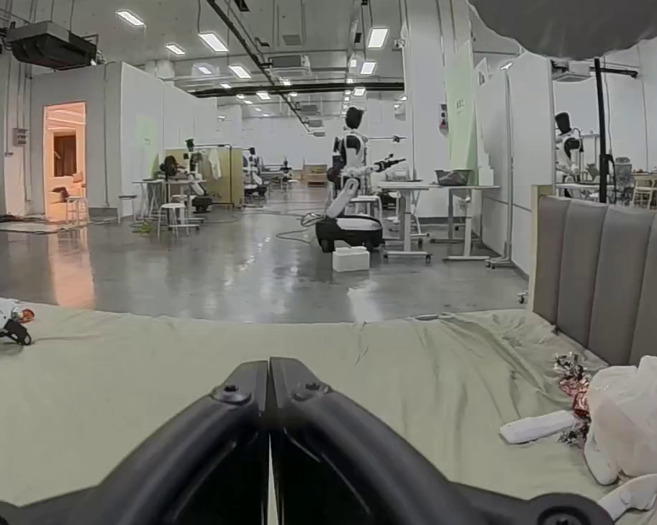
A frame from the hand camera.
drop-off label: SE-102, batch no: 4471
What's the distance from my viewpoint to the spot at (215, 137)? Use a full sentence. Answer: From the viewpoint of this photo, the spot at (215, 137) is 7.40 m away.
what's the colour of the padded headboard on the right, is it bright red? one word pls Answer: Grey
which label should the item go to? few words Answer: Label SE-102
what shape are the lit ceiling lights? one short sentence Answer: The ceiling lights are rectangular panels.
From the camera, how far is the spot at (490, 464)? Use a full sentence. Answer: The distance from the camera to the spot at (490, 464) comes out to 0.58 m.
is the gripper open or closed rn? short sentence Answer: The gripper is closed, with its fingertips together.
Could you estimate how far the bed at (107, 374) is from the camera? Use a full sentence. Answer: The z-distance from the camera to the bed at (107, 374) is 0.83 m.
